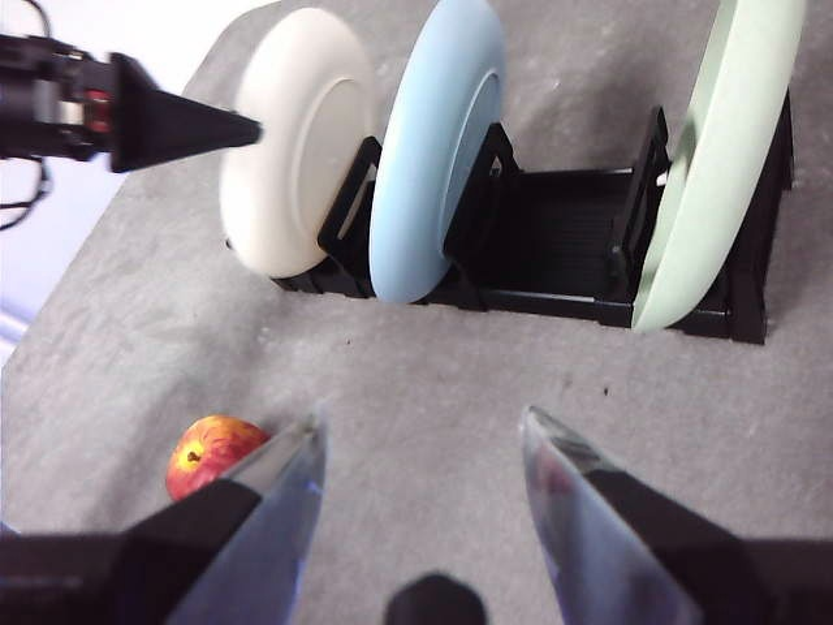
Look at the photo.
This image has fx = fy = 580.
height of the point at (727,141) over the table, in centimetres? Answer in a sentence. Relative to the table, the height of the point at (727,141) is 16.6 cm.
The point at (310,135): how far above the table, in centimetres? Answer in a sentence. The point at (310,135) is 13.5 cm above the table.
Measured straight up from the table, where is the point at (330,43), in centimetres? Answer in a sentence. The point at (330,43) is 15.7 cm above the table.
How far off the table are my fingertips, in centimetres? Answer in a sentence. To bring its tips level with the table, the hand must descend 22.9 cm.
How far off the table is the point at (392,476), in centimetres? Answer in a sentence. Measured up from the table, the point at (392,476) is at 0.0 cm.
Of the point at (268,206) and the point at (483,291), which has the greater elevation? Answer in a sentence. The one that's higher is the point at (268,206).
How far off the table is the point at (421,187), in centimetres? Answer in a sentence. Measured up from the table, the point at (421,187) is at 14.7 cm.
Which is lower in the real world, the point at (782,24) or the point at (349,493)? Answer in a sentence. The one that's lower is the point at (349,493).
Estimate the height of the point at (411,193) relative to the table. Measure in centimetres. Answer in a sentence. Measured up from the table, the point at (411,193) is at 14.9 cm.
